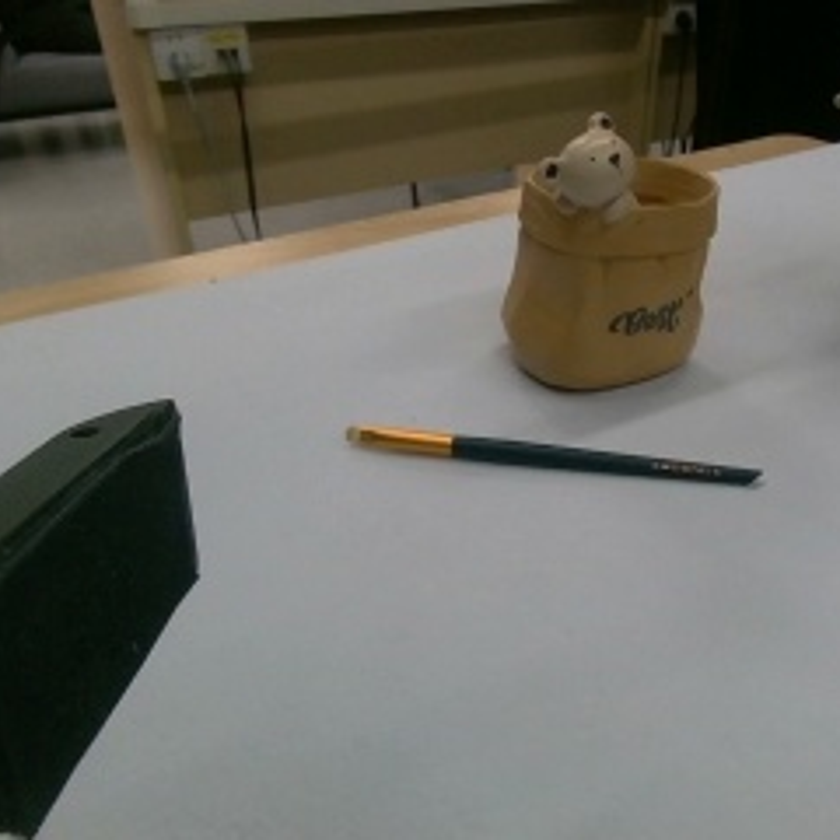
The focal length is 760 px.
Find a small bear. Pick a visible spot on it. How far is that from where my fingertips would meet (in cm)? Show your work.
Where the fingertips would meet: at (554, 433), depth ~ 11.2 cm
Small bear: at (586, 176), depth ~ 26.1 cm
Forward = object depth - fingertip depth = 26.1 - 11.2 = 14.9 cm
Right of the fingertips ~ 2.4 cm
Down from the fingertips ~ -8.6 cm
Total distance = sqrt(forward**2 + right**2 + down**2) = sqrt(14.9**2 + 2.4**2 + (-8.6)**2) = 17.4 cm
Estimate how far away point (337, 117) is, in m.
1.589
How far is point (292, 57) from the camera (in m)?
1.491
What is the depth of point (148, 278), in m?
0.468
